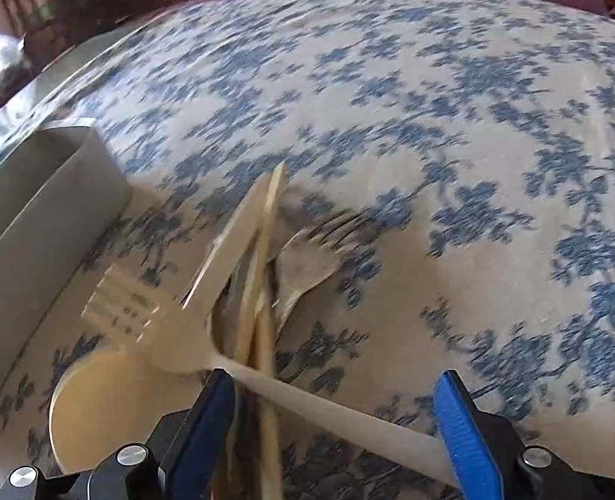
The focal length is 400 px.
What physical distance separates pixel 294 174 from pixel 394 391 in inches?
5.24

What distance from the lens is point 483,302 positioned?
14.4 centimetres

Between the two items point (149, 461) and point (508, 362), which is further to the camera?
point (508, 362)

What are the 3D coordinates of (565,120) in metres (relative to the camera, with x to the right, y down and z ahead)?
(0.165, -0.088, 0.207)

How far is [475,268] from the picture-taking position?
15.5cm

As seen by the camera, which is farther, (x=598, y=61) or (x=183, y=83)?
(x=183, y=83)

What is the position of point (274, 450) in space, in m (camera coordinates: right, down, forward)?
(-0.012, 0.064, 0.115)

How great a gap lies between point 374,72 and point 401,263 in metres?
0.190

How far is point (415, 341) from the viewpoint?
5.53 inches

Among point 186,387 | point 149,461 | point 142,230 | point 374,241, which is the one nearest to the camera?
point 149,461

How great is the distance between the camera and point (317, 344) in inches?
5.86

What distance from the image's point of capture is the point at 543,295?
0.139m

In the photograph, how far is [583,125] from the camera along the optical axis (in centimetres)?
20.2

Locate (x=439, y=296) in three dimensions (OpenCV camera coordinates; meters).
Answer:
(0.052, 0.018, 0.150)

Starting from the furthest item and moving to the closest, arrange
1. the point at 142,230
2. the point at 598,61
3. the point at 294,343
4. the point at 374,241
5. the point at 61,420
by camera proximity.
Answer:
the point at 598,61
the point at 142,230
the point at 374,241
the point at 294,343
the point at 61,420

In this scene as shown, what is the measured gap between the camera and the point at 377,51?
0.312 meters

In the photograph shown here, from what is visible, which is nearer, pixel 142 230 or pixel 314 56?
pixel 142 230

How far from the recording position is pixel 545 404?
0.112 m

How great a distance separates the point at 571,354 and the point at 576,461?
0.041m

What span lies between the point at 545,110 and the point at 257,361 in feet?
0.773

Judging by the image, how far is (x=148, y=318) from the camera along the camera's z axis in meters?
0.129

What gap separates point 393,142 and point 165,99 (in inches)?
9.39

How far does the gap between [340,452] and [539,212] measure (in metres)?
0.141
